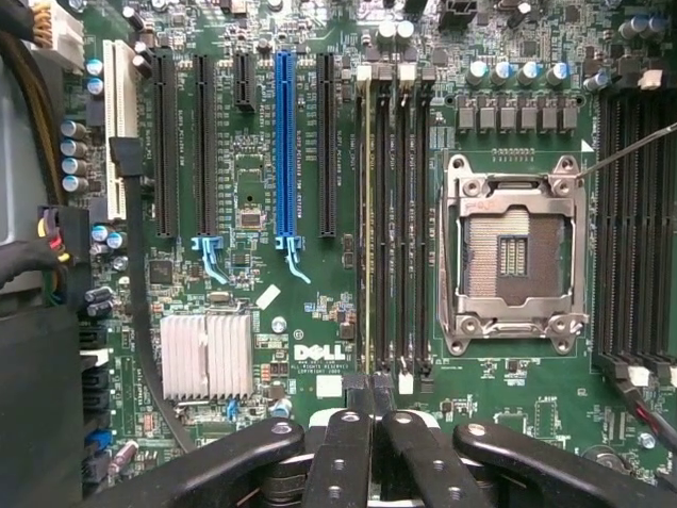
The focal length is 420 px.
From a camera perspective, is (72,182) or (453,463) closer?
(453,463)

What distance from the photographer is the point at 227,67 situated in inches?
8.39

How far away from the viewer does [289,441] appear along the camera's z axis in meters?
0.095

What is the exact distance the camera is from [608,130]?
209mm

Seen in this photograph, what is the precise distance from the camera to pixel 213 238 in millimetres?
206

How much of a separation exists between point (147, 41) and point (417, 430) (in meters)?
0.218

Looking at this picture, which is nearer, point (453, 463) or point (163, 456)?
point (453, 463)

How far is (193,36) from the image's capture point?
212 millimetres

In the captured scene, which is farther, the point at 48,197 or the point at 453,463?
the point at 48,197

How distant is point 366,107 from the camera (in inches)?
7.36

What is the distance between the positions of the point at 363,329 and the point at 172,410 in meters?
0.107

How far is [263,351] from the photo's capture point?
21.9cm

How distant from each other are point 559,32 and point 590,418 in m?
0.201

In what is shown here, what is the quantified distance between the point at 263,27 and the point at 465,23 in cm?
10.1

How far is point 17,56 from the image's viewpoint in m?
0.184

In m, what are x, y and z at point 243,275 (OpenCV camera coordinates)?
(-0.049, 0.011, 0.217)

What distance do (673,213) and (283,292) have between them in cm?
20.5

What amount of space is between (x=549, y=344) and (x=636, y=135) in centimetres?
11.5

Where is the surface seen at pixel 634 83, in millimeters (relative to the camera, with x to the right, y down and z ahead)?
(138, -80, 195)

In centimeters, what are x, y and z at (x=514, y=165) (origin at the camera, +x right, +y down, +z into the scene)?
(9.0, -4.5, 21.4)

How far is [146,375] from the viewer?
0.693 ft
